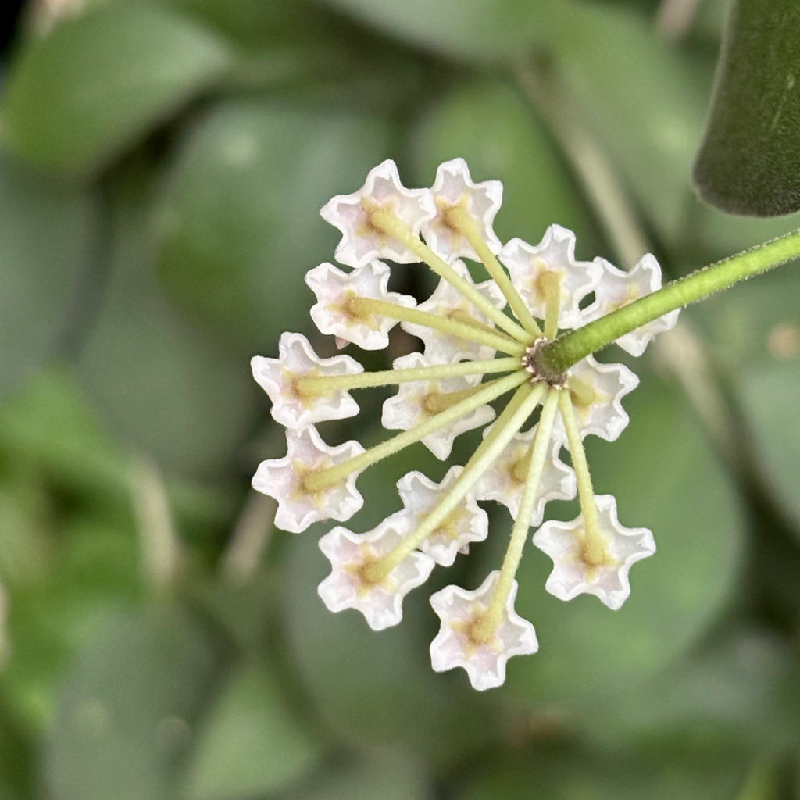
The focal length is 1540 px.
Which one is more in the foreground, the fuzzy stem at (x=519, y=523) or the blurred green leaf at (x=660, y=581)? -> The fuzzy stem is nearer.
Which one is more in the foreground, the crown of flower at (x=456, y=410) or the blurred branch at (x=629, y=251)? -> The crown of flower is nearer.
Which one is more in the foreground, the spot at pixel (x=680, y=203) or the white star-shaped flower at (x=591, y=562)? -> The white star-shaped flower at (x=591, y=562) is nearer.
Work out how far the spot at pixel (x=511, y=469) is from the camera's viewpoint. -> 0.118 m, roughly.
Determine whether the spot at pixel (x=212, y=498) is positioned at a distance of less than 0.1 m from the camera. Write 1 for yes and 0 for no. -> 0
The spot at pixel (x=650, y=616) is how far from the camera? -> Depth: 0.181 m.
